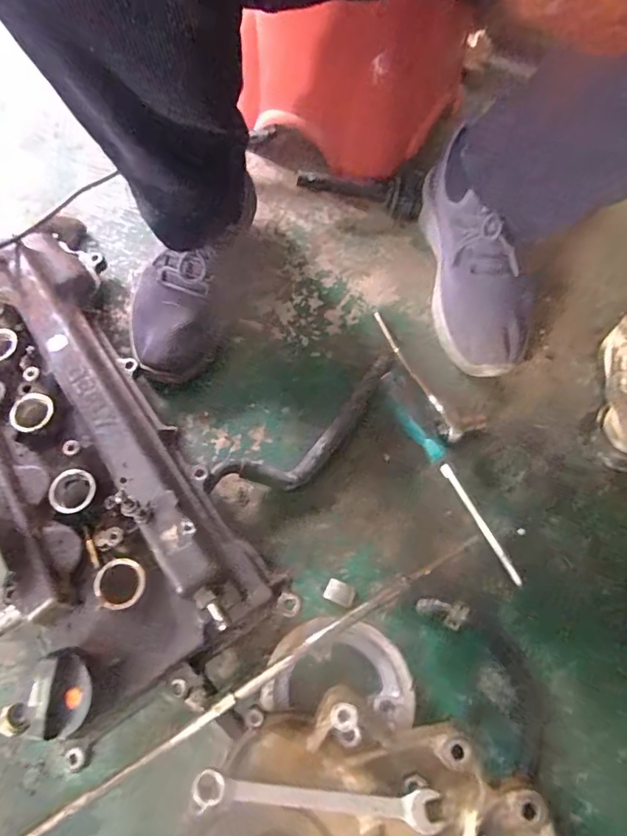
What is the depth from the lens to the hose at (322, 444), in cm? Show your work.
Edge pixels: (204, 490), (393, 365)
Real size parallel to the image plane ~ 22.4 cm
Size in pixels = sqrt((393 - 204)**2 + (490 - 365)**2) = 227 px
Focal length ~ 490 px
Distance = focal length * real size / size in pixels = 490 * 22.4 / 227 = 48.4 cm
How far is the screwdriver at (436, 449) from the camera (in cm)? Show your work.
Edge pixels: (385, 388), (523, 583)
Real size parallel to the image plane ~ 22.9 cm
Size in pixels = sqrt((523 - 385)**2 + (583 - 388)**2) = 239 px
Distance = focal length * real size / size in pixels = 490 * 22.9 / 239 = 46.9 cm
